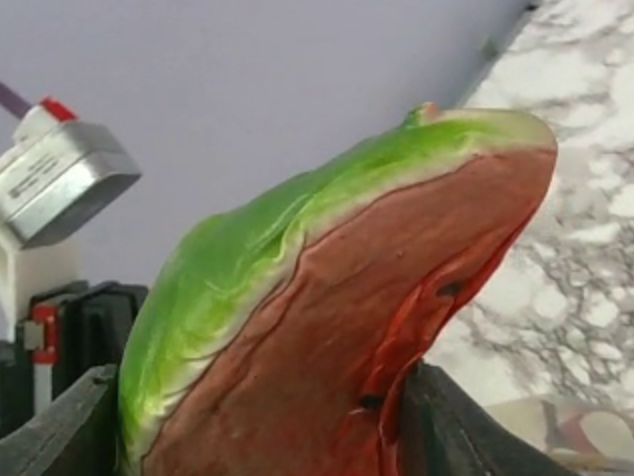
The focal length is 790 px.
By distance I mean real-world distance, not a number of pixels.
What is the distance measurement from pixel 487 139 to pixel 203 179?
0.663 meters

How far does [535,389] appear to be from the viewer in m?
0.539

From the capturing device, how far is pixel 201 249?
0.127 m

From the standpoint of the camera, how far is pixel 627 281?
54.4 centimetres

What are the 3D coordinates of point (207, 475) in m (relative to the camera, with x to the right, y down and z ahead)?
(-0.017, 0.038, 0.122)

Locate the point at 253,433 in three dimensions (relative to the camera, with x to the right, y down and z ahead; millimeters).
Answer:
(-10, 31, 121)

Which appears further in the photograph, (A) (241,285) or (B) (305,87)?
(B) (305,87)

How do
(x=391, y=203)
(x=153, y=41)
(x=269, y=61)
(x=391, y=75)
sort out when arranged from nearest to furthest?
1. (x=391, y=203)
2. (x=153, y=41)
3. (x=269, y=61)
4. (x=391, y=75)

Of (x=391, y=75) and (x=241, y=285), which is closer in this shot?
(x=241, y=285)

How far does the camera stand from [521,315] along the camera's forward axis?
58.9 centimetres

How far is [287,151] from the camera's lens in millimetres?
795

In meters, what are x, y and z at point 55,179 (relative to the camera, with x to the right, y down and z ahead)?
(-0.085, -0.019, 0.253)

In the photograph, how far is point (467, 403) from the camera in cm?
12.0

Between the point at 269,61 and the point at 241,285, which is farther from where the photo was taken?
the point at 269,61

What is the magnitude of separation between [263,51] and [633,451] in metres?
0.528

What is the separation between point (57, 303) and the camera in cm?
25.7

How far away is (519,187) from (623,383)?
429mm

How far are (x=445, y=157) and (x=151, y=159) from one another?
0.646 metres

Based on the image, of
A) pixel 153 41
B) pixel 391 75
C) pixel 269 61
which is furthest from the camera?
pixel 391 75

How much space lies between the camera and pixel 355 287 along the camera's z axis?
115mm

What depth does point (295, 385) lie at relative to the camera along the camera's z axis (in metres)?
0.120

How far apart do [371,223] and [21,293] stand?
0.595ft
